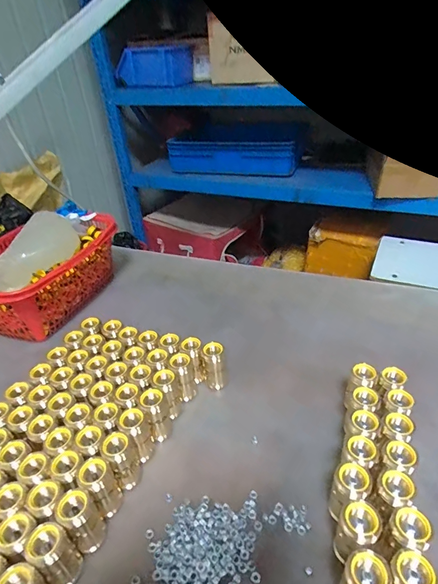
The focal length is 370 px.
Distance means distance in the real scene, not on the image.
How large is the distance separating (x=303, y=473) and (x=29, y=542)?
26.6cm

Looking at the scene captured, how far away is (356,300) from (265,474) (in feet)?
1.189

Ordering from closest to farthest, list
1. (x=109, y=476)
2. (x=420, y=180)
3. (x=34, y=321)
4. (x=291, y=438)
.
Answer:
(x=109, y=476) < (x=291, y=438) < (x=34, y=321) < (x=420, y=180)

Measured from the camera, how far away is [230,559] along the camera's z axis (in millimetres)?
332

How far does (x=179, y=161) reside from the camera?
1.335 metres

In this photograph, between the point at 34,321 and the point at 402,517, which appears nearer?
the point at 402,517

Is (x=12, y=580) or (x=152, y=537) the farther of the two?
(x=152, y=537)

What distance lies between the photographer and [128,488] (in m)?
0.396

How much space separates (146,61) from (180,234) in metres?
0.610

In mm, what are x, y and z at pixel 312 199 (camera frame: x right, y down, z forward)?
(311, -307, 1227)

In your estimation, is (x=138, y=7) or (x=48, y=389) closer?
(x=48, y=389)

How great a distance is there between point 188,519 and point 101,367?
208mm

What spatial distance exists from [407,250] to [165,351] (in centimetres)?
83.1

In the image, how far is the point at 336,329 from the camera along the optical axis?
580 millimetres

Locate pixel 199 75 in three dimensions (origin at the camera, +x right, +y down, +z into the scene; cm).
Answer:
(-7.0, -76.7, 130.4)

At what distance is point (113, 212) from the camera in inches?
64.02

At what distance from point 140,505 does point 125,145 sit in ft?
4.426

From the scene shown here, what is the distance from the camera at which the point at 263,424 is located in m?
0.448

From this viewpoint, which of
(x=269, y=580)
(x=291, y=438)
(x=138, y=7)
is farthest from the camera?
(x=138, y=7)

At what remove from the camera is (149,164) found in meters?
1.533

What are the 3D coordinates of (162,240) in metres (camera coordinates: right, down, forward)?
(-0.238, -0.215, 1.547)

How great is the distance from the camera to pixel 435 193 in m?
1.052

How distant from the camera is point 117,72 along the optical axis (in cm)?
127.1
